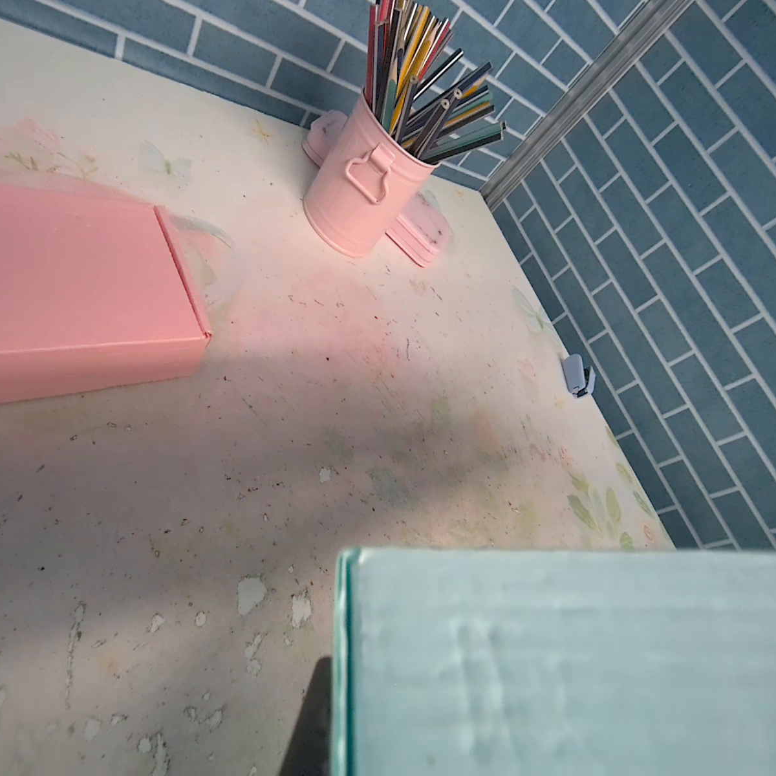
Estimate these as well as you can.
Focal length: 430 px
For a grab at the centre of this view, which way would the grab be too far relative to the pink box located at (x=22, y=292), left or right?
right
Rotating the image by a half turn, which half holds the pink box located at (x=22, y=292), right or left?
right
